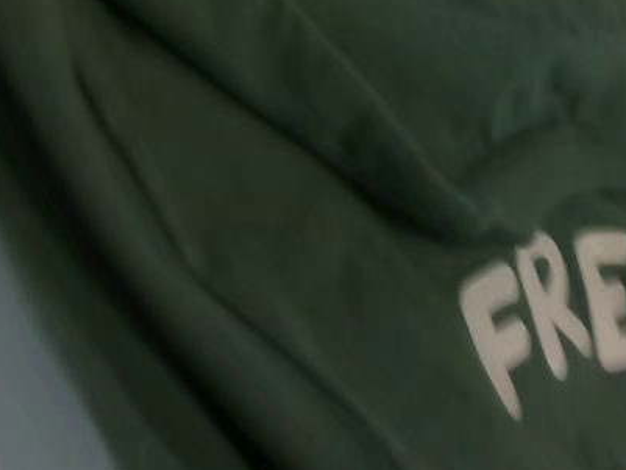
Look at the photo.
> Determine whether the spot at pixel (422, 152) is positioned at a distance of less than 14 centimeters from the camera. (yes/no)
No.
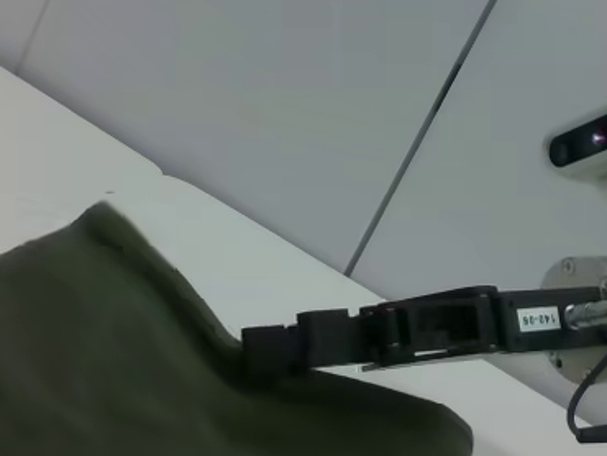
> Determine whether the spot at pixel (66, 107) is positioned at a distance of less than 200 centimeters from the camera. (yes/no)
Yes.
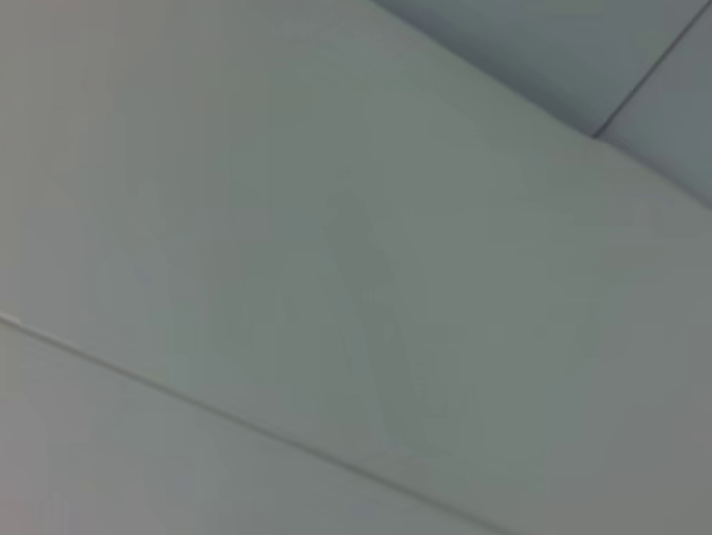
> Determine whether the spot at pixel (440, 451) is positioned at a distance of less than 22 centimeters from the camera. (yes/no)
No.
